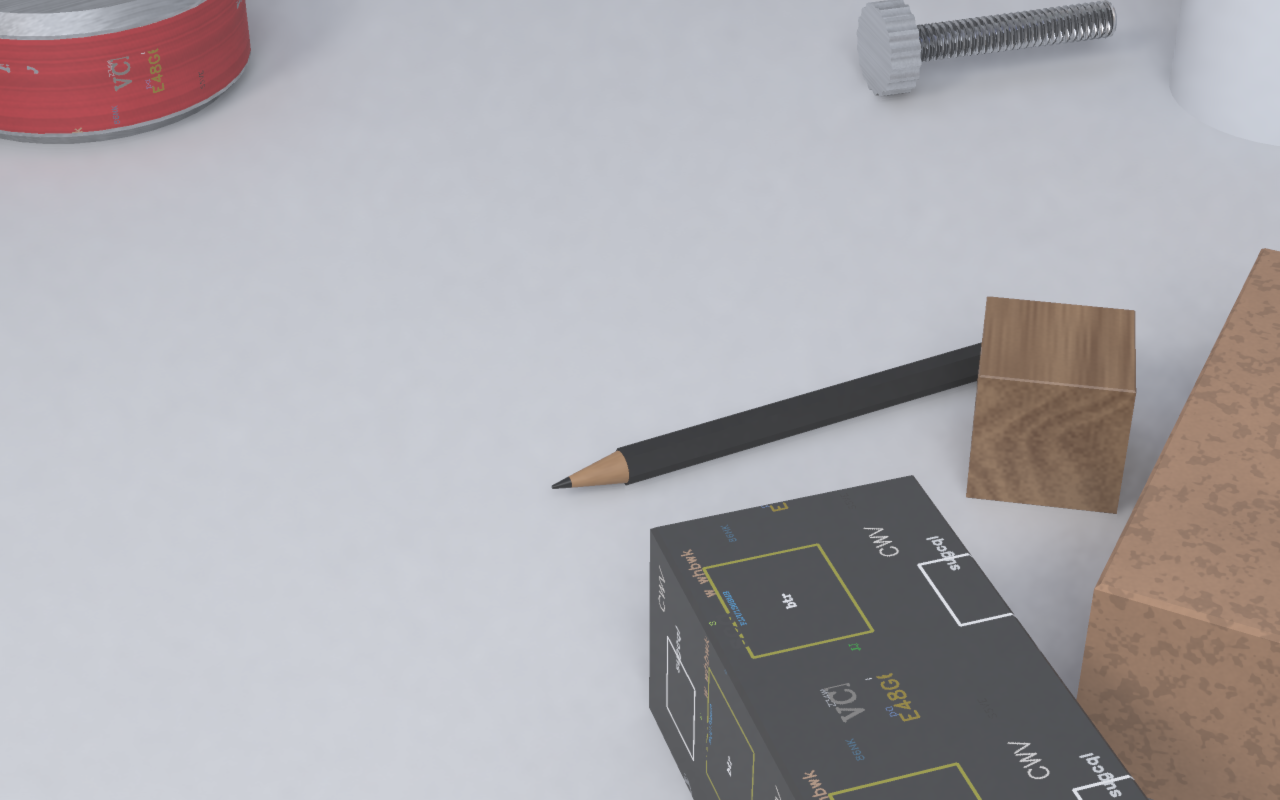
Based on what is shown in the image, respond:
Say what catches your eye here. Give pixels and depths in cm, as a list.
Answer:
- bolt [909, 44]: 53.6 cm

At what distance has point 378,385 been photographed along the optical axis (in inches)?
17.40

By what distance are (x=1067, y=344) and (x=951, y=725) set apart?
12.2 cm

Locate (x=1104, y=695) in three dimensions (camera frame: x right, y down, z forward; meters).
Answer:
(0.073, 0.047, 0.337)

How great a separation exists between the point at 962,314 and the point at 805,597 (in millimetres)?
155

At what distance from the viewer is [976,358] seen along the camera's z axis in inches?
17.26

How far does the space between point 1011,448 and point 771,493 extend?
0.153 feet

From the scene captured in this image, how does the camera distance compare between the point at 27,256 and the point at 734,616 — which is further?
the point at 27,256

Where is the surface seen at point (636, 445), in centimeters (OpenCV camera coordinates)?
(-0.1, 0.9, 41.3)

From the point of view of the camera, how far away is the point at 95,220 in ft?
1.634

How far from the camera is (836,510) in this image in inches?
13.46

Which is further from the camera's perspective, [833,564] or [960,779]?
[833,564]

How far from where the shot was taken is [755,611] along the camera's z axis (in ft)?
1.055

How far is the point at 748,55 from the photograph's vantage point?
0.571 metres

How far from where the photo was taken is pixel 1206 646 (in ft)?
1.059

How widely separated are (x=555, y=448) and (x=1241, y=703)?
0.151 m

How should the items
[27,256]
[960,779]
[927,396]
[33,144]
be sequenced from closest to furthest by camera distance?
[960,779]
[927,396]
[27,256]
[33,144]

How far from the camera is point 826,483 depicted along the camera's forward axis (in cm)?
41.4
